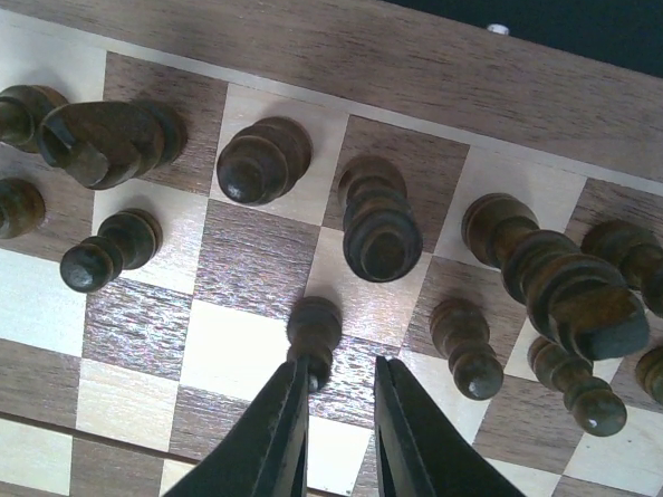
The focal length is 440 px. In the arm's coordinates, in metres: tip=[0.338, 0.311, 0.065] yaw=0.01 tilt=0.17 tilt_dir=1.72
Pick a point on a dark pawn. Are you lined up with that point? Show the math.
Dark pawn: pixel (127, 240)
Spot straight below the gripper: (342, 336)
Gap right in the image ≈ -0.053 m
Gap up in the image ≈ 0.028 m
Image right, in the arm's axes = (cos(yaw), sin(yaw)) = (cos(0.01), sin(0.01)) = (1.000, 0.010)
Image up, in the arm's axes = (-sin(yaw), cos(yaw)) = (-0.010, 1.000)
Move = gap right · image right + gap up · image up = -0.053 · (1.000, 0.010) + 0.028 · (-0.010, 1.000) = (-0.053, 0.027) m
Goal = tip + move = (0.338, 0.311) + (-0.053, 0.027) = (0.285, 0.338) m
Distance to move = √((-0.053)² + 0.027²) = 0.059 m
Lined up (within 0.02 m)? 0.059 ≥ 0.02, so no
